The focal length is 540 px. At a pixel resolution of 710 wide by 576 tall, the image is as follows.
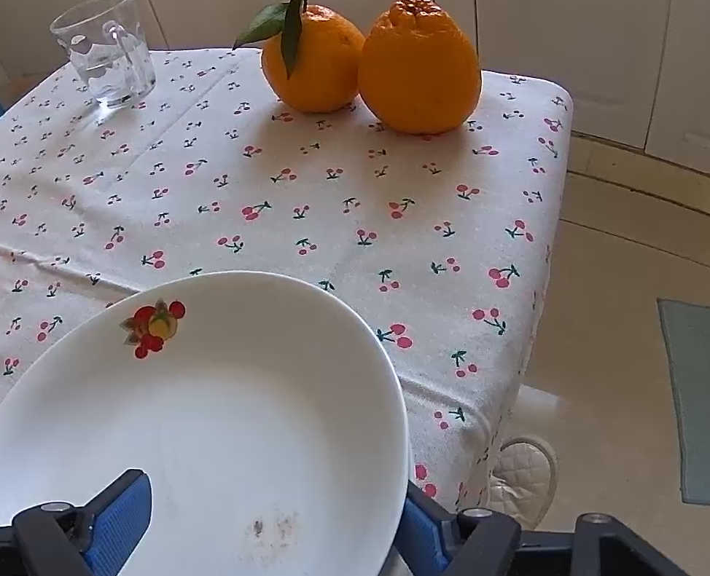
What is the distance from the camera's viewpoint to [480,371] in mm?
243

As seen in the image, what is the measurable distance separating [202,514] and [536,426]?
742mm

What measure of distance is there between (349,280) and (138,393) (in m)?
0.126

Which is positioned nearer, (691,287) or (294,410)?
(294,410)

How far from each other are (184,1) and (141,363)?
4.379ft

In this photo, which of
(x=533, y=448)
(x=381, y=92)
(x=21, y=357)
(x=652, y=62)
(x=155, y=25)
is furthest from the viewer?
(x=155, y=25)

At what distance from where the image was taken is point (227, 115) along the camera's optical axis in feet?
1.365

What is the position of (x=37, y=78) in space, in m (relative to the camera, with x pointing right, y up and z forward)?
(-1.102, 0.809, 1.630)

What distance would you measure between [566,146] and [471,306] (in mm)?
177

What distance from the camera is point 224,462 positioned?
0.562 feet

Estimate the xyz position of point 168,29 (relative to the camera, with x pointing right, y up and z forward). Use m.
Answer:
(-0.481, 0.733, 1.323)

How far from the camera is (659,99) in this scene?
3.110 feet

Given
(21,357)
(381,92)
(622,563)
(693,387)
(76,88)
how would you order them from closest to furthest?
(622,563)
(21,357)
(381,92)
(76,88)
(693,387)

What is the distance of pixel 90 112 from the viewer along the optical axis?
0.469 meters

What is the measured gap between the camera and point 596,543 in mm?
77

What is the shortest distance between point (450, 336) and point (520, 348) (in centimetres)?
4.0

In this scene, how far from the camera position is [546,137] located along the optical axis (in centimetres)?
35.4

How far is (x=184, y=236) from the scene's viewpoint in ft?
1.062

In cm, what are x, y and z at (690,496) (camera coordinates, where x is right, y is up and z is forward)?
(54.1, -29.5, 68.8)

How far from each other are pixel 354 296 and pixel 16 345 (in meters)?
0.203

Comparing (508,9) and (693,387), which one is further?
(508,9)

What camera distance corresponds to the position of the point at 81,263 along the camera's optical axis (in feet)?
1.053

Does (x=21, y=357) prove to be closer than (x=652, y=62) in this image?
Yes
